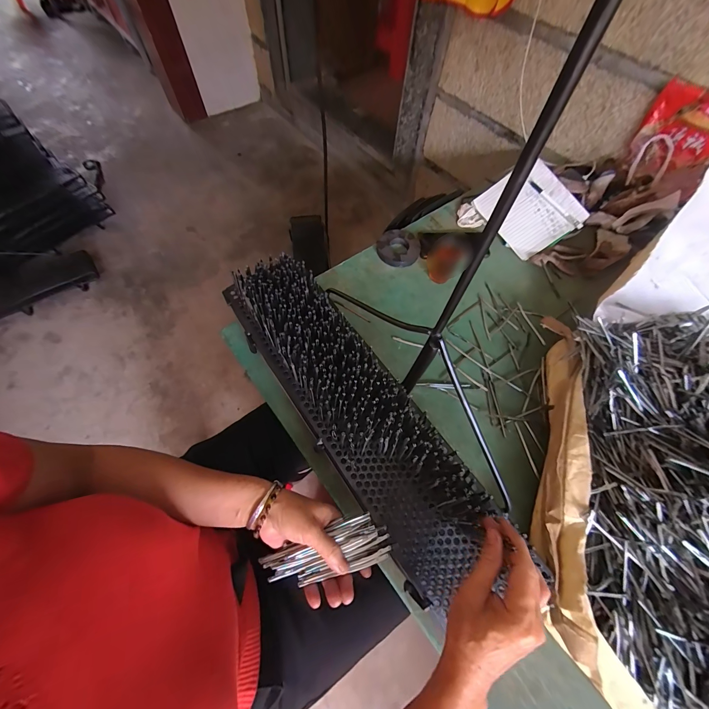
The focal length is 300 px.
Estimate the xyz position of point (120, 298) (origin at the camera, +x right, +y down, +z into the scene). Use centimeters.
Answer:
(-108.7, -26.0, 139.4)

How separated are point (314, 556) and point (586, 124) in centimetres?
118.3

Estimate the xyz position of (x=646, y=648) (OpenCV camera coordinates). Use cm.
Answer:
(35.2, 35.4, 36.1)

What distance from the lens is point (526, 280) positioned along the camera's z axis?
665 mm

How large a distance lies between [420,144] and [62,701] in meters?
1.624

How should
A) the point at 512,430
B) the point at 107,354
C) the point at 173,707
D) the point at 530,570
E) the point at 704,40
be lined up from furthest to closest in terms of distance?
the point at 107,354
the point at 704,40
the point at 512,430
the point at 530,570
the point at 173,707

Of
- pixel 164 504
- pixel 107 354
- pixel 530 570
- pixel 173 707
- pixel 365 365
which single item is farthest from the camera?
pixel 107 354

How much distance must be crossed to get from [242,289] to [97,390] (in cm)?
108.7

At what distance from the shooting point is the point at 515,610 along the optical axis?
24.7cm

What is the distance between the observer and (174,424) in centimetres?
107.7

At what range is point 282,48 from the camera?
5.049ft

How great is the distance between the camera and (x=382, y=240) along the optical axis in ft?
2.249

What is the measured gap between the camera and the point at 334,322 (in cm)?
45.5

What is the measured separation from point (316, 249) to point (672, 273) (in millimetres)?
1288

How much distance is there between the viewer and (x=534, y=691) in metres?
0.369

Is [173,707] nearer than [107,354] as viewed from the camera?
Yes

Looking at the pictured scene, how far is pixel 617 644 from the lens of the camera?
365mm

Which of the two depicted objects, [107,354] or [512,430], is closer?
[512,430]

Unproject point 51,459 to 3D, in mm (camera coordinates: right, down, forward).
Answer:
(-285, 99, 283)

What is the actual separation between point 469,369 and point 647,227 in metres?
0.635

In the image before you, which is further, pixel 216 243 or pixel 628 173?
pixel 216 243

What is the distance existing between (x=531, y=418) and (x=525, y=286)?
0.299 metres

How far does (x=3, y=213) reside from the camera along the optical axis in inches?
52.33
